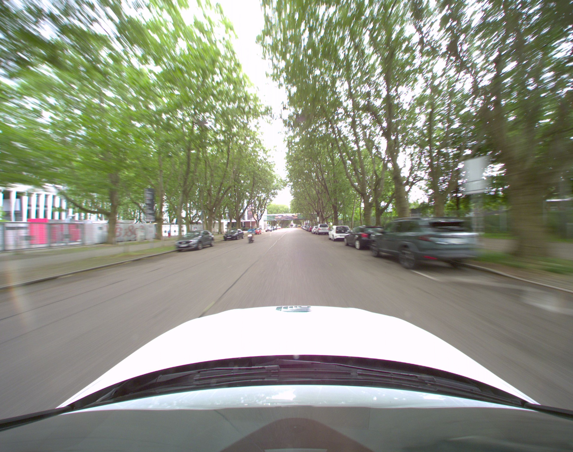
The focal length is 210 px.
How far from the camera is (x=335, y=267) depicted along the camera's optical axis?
7509 millimetres

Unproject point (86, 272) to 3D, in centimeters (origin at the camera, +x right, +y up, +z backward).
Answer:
(-872, -204, -918)

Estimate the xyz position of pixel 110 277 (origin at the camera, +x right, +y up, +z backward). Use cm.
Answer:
(-648, -187, -772)

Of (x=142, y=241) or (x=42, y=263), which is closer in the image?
(x=42, y=263)

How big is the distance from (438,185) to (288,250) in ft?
57.6

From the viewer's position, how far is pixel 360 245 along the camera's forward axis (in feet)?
41.0

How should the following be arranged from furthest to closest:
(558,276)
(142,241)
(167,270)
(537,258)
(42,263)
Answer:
(142,241) > (42,263) > (167,270) > (537,258) > (558,276)

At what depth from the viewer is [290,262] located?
28.1ft

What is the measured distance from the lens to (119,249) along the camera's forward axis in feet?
58.2

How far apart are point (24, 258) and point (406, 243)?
2085cm

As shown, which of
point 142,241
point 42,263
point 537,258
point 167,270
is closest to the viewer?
point 537,258

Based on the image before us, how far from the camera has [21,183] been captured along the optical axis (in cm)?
953

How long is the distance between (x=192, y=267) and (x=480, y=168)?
37.1ft

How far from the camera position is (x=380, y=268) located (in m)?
7.06

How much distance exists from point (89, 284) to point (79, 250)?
49.6 feet

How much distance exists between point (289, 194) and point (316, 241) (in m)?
43.6

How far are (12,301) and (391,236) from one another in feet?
36.7

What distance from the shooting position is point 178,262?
1026cm

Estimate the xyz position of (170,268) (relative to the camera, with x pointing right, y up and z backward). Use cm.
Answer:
(-486, -175, -868)

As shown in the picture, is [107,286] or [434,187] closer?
[107,286]

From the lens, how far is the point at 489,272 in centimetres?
616

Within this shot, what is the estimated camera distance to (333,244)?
52.8 feet

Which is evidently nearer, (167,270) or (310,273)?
(310,273)
